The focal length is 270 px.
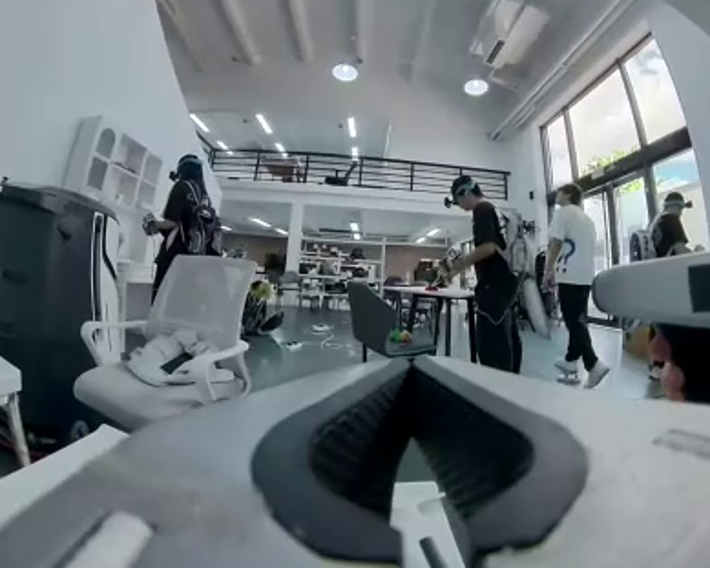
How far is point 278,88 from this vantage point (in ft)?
20.013

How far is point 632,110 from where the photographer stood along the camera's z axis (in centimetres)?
222.1

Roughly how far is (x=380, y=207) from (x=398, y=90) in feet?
10.634

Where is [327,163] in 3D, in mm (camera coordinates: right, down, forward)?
(-752, -2956, 6441)

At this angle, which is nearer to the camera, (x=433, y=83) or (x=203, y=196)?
(x=203, y=196)

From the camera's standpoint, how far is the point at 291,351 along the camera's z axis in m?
2.940

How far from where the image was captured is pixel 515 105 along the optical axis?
4.599 m

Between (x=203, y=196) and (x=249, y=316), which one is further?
(x=249, y=316)

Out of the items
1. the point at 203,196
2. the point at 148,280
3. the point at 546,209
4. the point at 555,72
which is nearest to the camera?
the point at 203,196

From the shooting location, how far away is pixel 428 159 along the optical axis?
600.3 centimetres

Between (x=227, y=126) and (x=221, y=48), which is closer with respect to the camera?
(x=221, y=48)

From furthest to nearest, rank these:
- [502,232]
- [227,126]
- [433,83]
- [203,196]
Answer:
[227,126]
[433,83]
[203,196]
[502,232]

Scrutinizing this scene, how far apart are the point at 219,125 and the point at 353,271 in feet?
20.621

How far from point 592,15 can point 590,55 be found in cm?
68.8

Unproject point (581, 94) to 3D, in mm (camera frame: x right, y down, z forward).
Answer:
(4086, -3306, 3160)

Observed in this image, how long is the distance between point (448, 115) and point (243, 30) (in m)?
5.522

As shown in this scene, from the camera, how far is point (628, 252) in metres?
2.903

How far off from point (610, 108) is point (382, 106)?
519.3cm

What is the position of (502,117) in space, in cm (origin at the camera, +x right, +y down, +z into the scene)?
(372.4, -414.8, 547.8)

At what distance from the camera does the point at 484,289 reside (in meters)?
1.619

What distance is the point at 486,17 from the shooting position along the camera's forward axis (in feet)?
9.238

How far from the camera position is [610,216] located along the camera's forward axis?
317.0cm

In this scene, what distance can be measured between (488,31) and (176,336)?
18.387 feet
